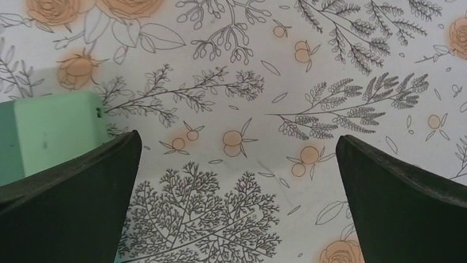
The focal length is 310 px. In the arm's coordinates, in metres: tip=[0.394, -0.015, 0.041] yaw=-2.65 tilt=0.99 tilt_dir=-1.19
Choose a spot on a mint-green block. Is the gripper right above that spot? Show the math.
Mint-green block: at (45, 131)
Spot straight below the gripper: (230, 141)
Error right in the image ≈ -0.087 m
Error up in the image ≈ 0.005 m
Image right, in the arm's axes = (cos(yaw), sin(yaw)) = (cos(-2.65), sin(-2.65)) = (-0.882, -0.472)
Image up, in the arm's axes = (-sin(yaw), cos(yaw)) = (0.472, -0.882)
Move = error right * image right + error up * image up = -0.087 * (-0.882, -0.472) + 0.005 * (0.472, -0.882) = (0.079, 0.037) m
New position = tip + move = (0.394, -0.015) + (0.079, 0.037) = (0.473, 0.022) m
Distance to move = sqrt(0.079^2 + 0.037^2) = 0.087 m
Lined up (within 0.02 m)? 0.087 >= 0.02, so no
